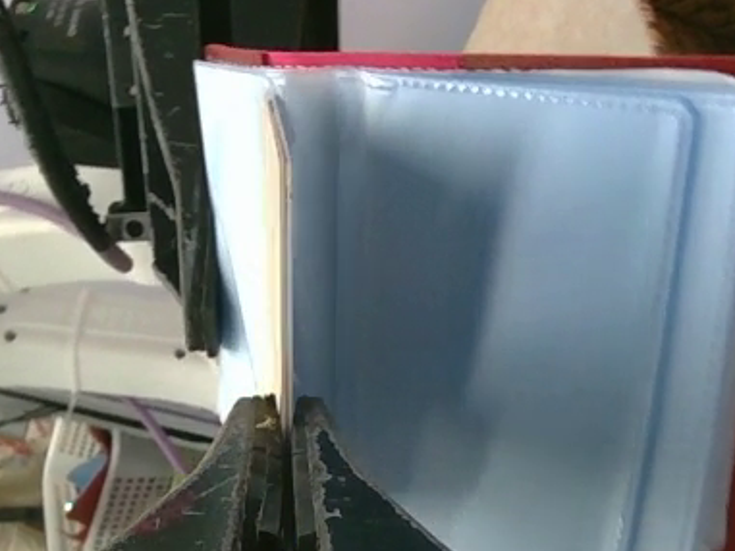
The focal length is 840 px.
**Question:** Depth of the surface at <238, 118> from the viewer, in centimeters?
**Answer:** 17.0 centimeters

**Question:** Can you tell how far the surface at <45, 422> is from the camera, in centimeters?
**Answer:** 90.9 centimeters

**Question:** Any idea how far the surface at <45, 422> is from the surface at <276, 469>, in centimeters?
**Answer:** 88.5 centimeters

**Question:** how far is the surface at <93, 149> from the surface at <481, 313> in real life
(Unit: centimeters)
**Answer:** 25.0 centimeters

